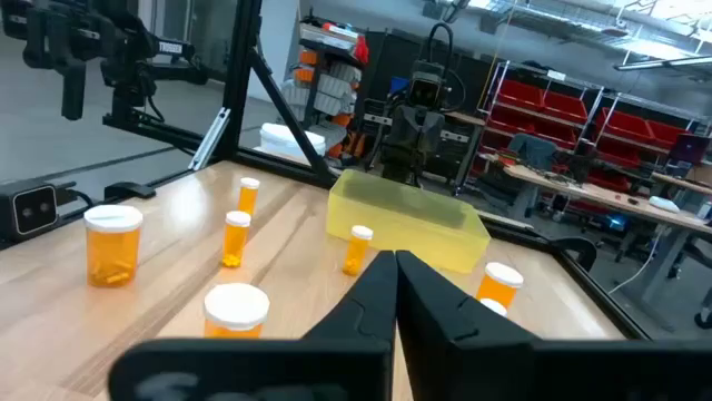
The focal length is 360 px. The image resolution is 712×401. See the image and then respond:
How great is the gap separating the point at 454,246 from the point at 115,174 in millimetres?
2776

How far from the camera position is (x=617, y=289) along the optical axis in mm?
2887

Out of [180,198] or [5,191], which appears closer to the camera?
[5,191]

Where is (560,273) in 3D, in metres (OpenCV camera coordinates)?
(0.374, 0.134, 0.662)

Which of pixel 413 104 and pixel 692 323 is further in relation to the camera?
pixel 692 323

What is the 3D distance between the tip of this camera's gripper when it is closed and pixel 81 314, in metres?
0.311

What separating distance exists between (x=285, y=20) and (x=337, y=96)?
6.908 feet

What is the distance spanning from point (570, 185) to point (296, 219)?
2.569 metres

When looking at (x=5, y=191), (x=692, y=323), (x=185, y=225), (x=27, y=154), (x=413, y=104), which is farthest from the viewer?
(x=692, y=323)

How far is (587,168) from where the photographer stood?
9.358 ft

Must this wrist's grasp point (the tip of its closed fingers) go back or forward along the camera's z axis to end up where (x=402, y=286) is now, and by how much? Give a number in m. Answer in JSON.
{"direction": "back", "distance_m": 0.024}

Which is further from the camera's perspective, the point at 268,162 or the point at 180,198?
the point at 268,162

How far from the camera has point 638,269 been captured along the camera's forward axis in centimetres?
348.7

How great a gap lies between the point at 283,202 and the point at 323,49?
7.584 ft

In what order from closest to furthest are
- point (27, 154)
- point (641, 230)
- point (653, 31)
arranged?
point (27, 154)
point (641, 230)
point (653, 31)

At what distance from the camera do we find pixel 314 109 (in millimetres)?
2785

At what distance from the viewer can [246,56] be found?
70.2cm

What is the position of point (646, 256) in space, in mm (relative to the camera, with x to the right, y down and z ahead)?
(2895, 560, 3570)

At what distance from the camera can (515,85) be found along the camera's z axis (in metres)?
3.874

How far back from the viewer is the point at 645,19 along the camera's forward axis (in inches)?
170.28

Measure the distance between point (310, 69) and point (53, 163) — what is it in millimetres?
1878

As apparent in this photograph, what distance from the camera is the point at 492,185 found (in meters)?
3.368

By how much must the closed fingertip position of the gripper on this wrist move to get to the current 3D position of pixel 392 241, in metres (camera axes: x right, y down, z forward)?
(0.041, 0.043, 0.438)

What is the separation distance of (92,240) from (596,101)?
438.4 centimetres

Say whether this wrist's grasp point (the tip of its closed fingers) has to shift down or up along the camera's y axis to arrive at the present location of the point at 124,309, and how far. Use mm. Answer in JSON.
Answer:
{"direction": "down", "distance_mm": 76}

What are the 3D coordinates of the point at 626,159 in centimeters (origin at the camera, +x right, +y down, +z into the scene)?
(273.4, -41.7, 362.6)

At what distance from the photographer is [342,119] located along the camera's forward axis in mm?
3193
